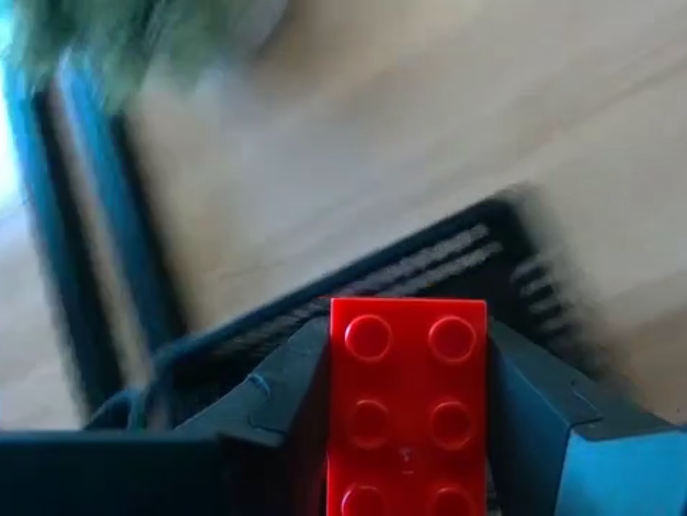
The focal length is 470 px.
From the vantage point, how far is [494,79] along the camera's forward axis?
199 millimetres

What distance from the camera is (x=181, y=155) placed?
0.272 metres

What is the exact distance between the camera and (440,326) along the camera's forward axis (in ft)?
0.294

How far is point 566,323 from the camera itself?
0.584 feet

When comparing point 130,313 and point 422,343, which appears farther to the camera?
point 130,313

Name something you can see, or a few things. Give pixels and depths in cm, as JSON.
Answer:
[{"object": "red block", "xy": [408, 402], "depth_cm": 9.0}]

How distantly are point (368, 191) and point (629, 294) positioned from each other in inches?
4.64

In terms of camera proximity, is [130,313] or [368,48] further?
[130,313]

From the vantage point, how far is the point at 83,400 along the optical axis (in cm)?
27.8

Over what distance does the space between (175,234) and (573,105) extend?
213 millimetres

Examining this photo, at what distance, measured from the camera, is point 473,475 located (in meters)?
0.087

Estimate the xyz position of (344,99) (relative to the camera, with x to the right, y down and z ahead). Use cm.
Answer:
(0.0, -7.8, 23.0)

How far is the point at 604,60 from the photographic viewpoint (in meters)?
0.181

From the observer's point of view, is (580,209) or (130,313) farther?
(130,313)

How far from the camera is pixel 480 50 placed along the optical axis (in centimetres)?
20.3

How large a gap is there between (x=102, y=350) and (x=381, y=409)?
24.0cm

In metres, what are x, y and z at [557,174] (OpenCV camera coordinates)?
(0.087, -0.034, 0.186)
